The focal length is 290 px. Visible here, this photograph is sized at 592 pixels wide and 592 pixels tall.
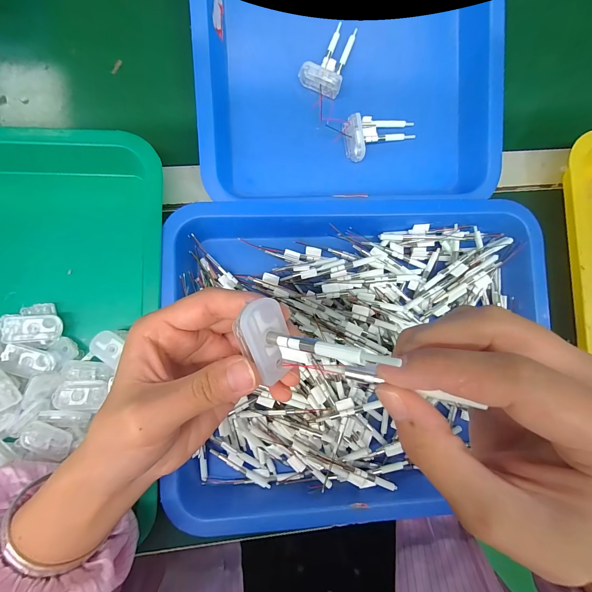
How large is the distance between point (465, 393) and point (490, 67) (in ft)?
0.995

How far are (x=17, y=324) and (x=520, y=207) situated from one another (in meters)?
0.436

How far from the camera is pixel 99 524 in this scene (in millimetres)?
166

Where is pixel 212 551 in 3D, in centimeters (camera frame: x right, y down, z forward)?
(-7.3, 22.3, 25.6)

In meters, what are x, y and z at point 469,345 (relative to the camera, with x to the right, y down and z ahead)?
(0.063, 0.018, 0.106)

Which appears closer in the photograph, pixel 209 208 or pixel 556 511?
pixel 556 511

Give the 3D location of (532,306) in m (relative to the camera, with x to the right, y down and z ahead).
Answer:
(0.210, 0.009, 0.259)

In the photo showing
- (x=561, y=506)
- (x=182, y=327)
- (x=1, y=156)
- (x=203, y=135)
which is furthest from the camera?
(x=1, y=156)

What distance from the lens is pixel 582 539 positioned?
0.297 ft

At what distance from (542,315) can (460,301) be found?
0.064 m

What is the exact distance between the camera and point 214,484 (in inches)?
9.98

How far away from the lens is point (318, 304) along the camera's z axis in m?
0.253

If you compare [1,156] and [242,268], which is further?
[1,156]

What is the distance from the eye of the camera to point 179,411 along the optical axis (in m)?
0.124

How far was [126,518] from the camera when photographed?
0.669ft

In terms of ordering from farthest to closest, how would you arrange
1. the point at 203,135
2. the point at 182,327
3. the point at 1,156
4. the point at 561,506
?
1. the point at 1,156
2. the point at 203,135
3. the point at 182,327
4. the point at 561,506

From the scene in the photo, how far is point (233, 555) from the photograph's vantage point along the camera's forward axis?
0.247m

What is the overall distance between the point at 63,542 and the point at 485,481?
0.693ft

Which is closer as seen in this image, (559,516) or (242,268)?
(559,516)

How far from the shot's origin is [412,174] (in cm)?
28.2

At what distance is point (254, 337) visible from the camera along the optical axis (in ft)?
0.399

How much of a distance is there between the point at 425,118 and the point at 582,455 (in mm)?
301

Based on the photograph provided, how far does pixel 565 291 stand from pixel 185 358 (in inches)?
14.25
